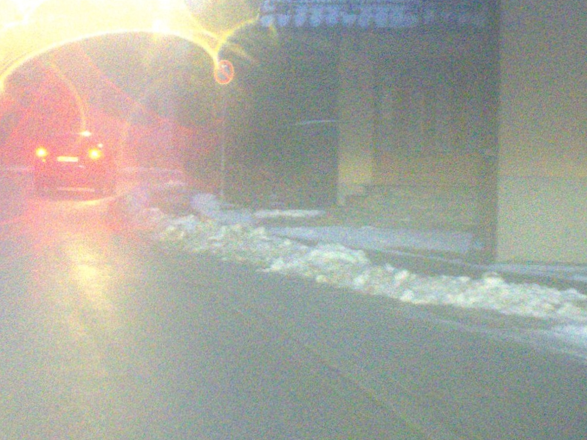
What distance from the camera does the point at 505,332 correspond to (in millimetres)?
16244

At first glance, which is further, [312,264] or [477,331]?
[312,264]

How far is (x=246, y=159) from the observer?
36.0 metres

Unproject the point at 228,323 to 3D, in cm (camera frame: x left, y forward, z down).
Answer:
(54, 1707, 85)

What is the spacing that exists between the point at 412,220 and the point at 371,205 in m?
0.72

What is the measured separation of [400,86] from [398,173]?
4.43 feet

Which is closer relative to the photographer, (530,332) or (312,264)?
(530,332)

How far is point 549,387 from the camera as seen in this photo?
42.5ft

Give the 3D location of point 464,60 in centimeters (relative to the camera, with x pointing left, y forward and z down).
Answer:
(-266, 3208, -247)

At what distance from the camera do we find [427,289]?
1948 cm

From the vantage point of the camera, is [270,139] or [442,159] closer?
[442,159]

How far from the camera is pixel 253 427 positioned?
11.0m

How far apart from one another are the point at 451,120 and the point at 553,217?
905 centimetres

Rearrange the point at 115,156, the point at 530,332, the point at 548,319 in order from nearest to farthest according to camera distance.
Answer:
the point at 530,332
the point at 548,319
the point at 115,156

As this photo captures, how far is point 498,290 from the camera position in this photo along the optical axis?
61.5 ft

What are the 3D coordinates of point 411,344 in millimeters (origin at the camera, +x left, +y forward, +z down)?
(-870, 15236, 912)

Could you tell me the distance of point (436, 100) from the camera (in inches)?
1268

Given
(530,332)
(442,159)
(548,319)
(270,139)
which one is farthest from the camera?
(270,139)

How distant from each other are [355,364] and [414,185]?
18.1 meters

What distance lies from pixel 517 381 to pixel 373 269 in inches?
319

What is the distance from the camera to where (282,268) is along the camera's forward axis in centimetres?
2329

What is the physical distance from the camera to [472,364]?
13.9m

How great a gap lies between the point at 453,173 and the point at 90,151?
18.1 meters
